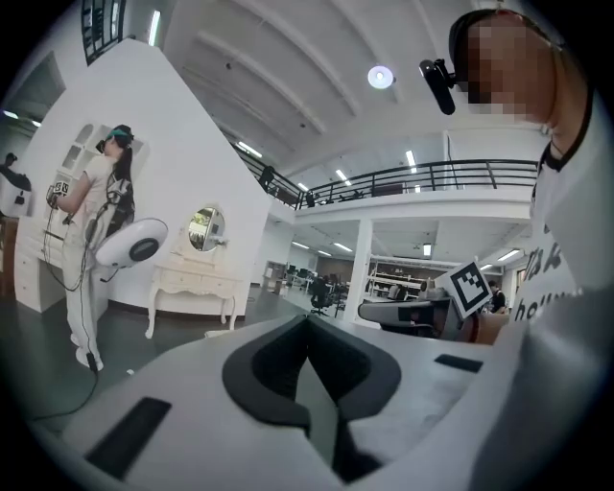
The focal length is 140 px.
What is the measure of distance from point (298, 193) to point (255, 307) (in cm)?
372.5

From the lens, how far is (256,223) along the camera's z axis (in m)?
2.20

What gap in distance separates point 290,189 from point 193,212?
3.53m

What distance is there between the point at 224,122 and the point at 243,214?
5365 mm

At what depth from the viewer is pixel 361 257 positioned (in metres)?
2.90

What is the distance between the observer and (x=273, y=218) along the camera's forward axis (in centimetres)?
451.9

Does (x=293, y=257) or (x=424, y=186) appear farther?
(x=293, y=257)

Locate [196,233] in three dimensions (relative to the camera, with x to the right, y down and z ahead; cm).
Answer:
(-137.1, -15.8, 155.9)

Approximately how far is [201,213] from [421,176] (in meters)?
4.19

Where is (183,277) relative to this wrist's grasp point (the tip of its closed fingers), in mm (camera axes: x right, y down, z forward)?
(-1210, 256, 1054)

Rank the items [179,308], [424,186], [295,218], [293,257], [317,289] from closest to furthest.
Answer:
[179,308], [424,186], [317,289], [295,218], [293,257]

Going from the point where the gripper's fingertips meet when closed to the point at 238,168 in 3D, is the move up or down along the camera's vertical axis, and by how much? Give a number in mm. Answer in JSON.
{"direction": "up", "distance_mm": 1219}

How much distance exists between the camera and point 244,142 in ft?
16.52

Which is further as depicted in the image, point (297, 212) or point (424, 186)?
point (297, 212)

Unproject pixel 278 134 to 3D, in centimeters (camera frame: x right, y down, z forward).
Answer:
(-107.2, -433.0, 478.5)

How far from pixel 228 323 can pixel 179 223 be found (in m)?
1.50

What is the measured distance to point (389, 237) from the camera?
387.6 centimetres

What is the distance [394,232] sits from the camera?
11.790 ft

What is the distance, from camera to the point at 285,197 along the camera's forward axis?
452.4 centimetres

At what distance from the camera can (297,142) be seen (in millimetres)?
5061

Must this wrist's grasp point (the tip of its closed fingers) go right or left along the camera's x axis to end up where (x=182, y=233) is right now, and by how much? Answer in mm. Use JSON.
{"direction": "left", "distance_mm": 1483}

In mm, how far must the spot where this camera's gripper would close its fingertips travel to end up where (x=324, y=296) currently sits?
4038

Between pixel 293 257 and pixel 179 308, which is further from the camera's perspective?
pixel 293 257

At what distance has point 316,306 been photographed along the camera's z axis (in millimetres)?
3901

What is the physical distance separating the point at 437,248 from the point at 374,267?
216.4 cm

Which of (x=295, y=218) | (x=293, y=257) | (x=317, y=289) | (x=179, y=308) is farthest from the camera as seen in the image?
(x=293, y=257)

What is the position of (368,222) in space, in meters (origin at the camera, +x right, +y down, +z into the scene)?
(1.351, -0.524, 2.984)
